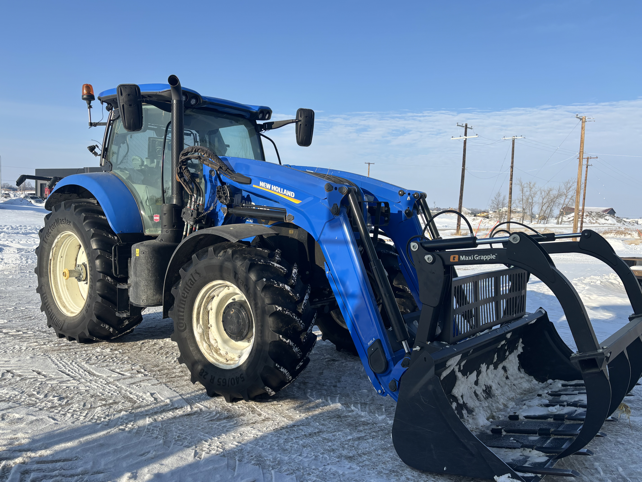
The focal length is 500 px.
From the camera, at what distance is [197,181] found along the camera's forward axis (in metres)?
4.64

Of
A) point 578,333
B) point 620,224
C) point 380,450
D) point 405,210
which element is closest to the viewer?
point 578,333

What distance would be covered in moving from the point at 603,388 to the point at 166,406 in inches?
113

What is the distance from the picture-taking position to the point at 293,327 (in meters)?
3.48

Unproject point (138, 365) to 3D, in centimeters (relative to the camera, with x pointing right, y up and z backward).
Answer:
(-171, -117, -471)

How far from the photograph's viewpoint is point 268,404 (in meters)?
3.79

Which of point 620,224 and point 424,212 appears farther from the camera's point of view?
point 620,224

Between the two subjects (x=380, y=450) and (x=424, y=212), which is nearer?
(x=380, y=450)

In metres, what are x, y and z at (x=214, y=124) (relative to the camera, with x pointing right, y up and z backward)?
(-1.12, 1.23, -5.26)

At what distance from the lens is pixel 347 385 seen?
14.2ft

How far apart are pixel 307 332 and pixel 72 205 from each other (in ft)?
11.1

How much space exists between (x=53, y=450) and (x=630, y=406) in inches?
164

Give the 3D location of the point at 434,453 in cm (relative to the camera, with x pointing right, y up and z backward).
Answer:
(62, -116, -273)

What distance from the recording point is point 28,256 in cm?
1184

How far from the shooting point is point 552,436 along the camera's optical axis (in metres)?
3.02

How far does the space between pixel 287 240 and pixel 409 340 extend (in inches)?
56.1

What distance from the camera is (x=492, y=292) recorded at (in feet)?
12.2

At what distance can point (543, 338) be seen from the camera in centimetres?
405

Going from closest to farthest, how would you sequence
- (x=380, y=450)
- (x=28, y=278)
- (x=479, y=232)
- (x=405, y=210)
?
(x=380, y=450) → (x=405, y=210) → (x=28, y=278) → (x=479, y=232)

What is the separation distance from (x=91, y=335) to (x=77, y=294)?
3.07 ft

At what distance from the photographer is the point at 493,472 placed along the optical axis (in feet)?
8.49

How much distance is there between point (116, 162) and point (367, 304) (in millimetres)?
3569

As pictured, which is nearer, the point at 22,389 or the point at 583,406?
the point at 583,406
